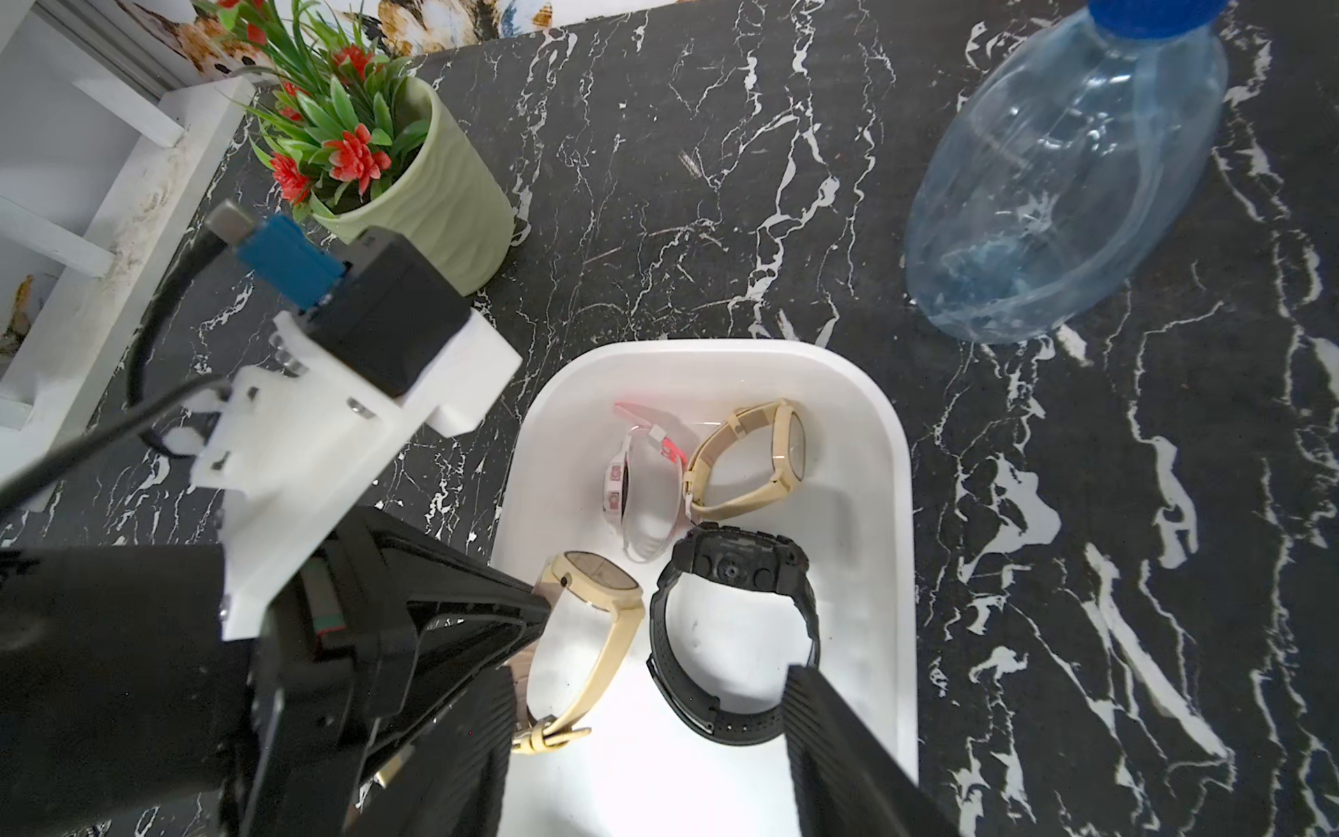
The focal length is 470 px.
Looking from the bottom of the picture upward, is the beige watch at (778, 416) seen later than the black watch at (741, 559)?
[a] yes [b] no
a
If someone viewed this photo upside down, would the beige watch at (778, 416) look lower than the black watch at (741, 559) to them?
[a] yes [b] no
a
